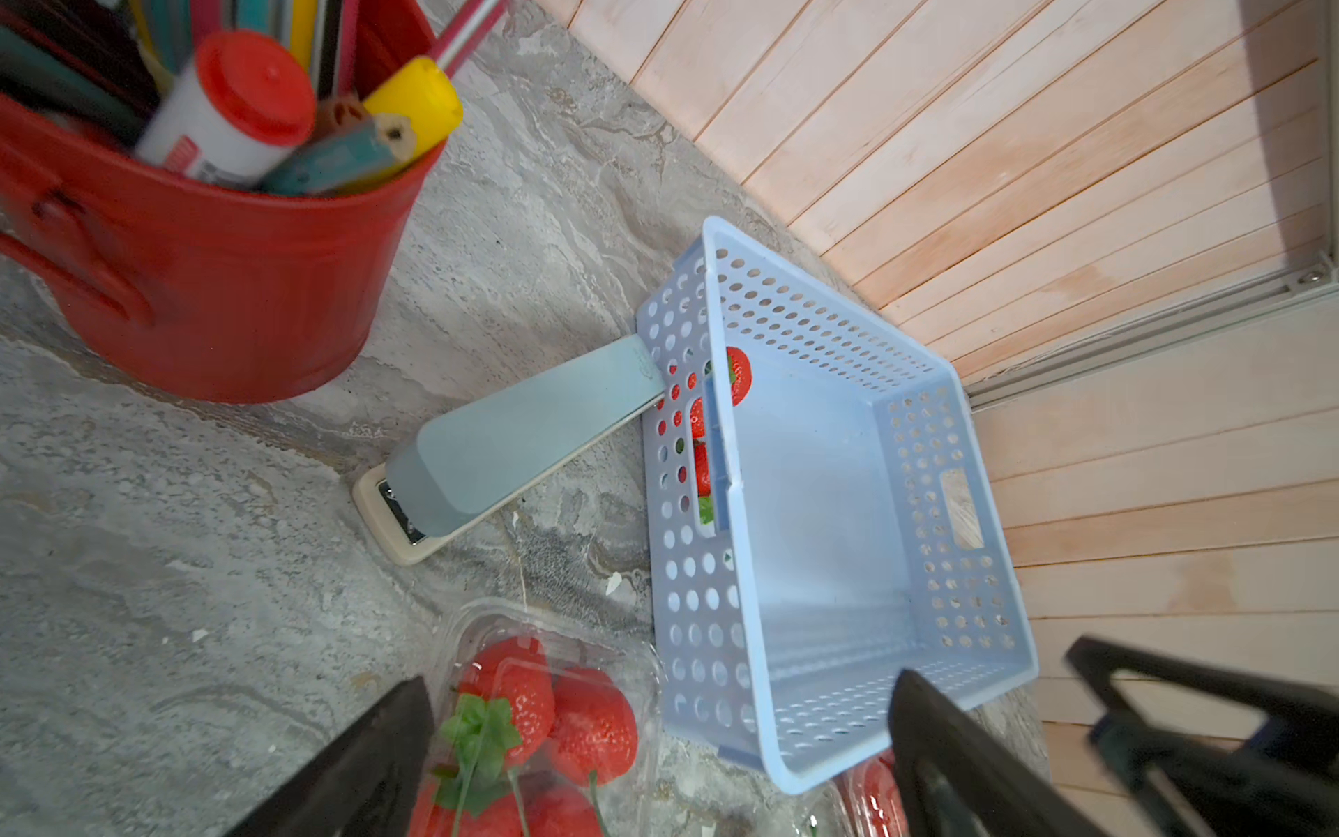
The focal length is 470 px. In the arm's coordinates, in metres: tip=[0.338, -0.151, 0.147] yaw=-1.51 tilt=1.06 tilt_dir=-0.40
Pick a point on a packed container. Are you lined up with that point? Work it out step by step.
Packed container: at (495, 623)
Going straight down, the gripper lands at: (486, 680)
Offset right in the picture ≈ 0.014 m
Offset up in the picture ≈ 0.020 m
Picture right, in the arm's axes = (cos(yaw), sin(yaw)) = (cos(-1.51), sin(-1.51)) = (0.061, -0.998)
Picture up, in the arm's axes = (-sin(yaw), cos(yaw)) = (0.998, 0.061)
Move = offset right × picture right + offset up × picture up = 0.014 × (0.061, -0.998) + 0.020 × (0.998, 0.061) = (0.021, -0.013) m
Target = tip + move = (0.338, -0.151) + (0.021, -0.013) = (0.359, -0.164) m
Distance to move = √(0.021² + (-0.013)²) = 0.025 m
Lined up (within 0.02 m)? 0.025 ≥ 0.02, so no
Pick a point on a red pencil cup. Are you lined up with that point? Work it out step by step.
Red pencil cup: at (220, 289)
Going straight down, the gripper lands at: (486, 680)
Offset right in the picture ≈ -0.093 m
Offset up in the picture ≈ 0.082 m
Picture right, in the arm's axes = (cos(yaw), sin(yaw)) = (cos(-1.51), sin(-1.51)) = (0.061, -0.998)
Picture up, in the arm's axes = (-sin(yaw), cos(yaw)) = (0.998, 0.061)
Move = offset right × picture right + offset up × picture up = -0.093 × (0.061, -0.998) + 0.082 × (0.998, 0.061) = (0.076, 0.098) m
Target = tip + move = (0.338, -0.151) + (0.076, 0.098) = (0.414, -0.053) m
Distance to move = √(0.076² + 0.098²) = 0.124 m
Lined up (within 0.02 m)? 0.124 ≥ 0.02, so no
